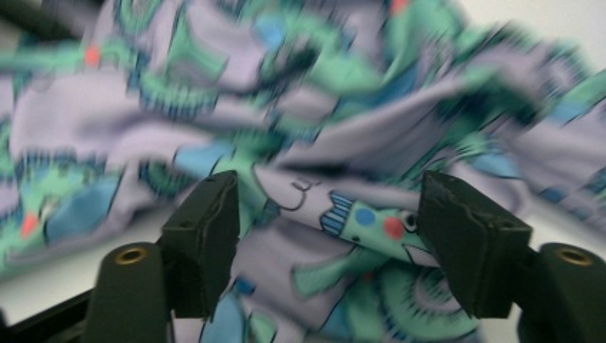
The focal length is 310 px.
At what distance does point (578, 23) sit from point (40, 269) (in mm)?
348

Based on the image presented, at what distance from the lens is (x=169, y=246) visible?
6.6 cm

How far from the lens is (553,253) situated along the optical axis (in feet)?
0.21

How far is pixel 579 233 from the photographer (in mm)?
139

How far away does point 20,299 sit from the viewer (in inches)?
5.04

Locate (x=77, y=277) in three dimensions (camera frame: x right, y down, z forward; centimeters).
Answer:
(-9.5, 4.5, 13.0)

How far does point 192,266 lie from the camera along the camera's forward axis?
6.7 centimetres

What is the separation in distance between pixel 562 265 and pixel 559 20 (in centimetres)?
23.7

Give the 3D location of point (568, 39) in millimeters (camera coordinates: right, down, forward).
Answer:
(177, -88, 206)

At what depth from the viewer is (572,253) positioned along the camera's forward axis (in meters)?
0.06

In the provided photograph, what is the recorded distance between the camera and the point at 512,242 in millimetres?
67

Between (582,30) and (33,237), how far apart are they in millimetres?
336

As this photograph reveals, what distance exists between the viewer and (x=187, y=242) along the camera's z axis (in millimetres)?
66

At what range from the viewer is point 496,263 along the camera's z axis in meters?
0.07

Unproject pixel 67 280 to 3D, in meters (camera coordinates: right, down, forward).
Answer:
(-0.101, 0.047, 0.133)

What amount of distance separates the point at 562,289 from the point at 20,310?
0.18m
